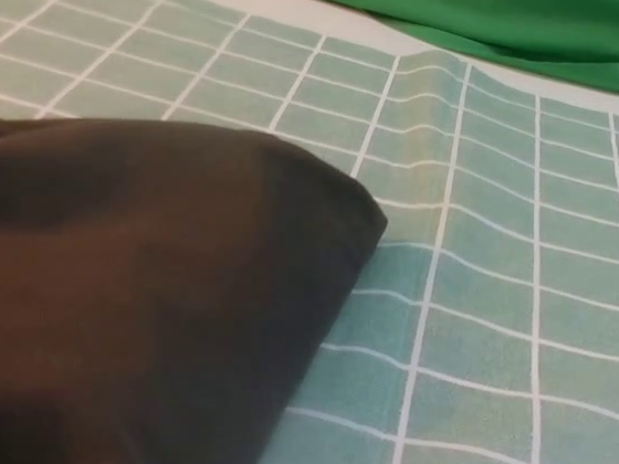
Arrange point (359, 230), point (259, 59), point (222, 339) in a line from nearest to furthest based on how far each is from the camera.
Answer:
point (222, 339)
point (359, 230)
point (259, 59)

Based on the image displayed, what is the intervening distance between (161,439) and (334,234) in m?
0.13

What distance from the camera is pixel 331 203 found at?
403 mm

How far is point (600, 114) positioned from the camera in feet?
2.01

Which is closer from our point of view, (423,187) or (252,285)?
(252,285)

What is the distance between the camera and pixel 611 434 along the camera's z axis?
36.2 cm

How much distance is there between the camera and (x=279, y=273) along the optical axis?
1.153 feet

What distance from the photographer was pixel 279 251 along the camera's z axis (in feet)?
1.17

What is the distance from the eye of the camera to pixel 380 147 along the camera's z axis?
1.712 ft

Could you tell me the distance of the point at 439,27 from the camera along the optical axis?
67.3 centimetres

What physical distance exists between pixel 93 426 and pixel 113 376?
0.02 m

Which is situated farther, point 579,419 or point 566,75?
point 566,75

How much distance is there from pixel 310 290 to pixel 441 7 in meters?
0.37

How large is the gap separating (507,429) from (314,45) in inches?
12.79

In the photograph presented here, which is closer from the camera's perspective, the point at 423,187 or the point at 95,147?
the point at 95,147

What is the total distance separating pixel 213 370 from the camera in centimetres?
30.5

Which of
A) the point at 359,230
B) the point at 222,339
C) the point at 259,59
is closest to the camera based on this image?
the point at 222,339

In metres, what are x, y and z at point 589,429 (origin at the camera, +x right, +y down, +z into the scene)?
(0.104, 0.074, 0.363)

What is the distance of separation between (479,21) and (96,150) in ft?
1.18

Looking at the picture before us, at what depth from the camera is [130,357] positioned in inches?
11.53

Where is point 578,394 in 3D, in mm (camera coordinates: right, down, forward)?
(104, 64, 380)

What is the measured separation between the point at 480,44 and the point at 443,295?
296mm

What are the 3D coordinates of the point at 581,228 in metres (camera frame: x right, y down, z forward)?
(0.135, -0.002, 0.488)
